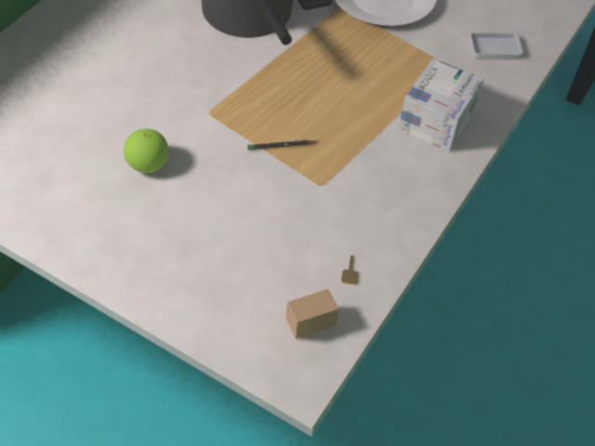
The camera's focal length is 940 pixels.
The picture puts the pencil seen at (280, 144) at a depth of 1.76 m.
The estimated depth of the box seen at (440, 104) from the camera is 1.74 m.
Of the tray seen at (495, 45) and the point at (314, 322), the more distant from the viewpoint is the tray seen at (495, 45).
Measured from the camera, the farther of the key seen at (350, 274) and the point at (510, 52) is the point at (510, 52).
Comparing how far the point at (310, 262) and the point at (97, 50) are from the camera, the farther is the point at (97, 50).
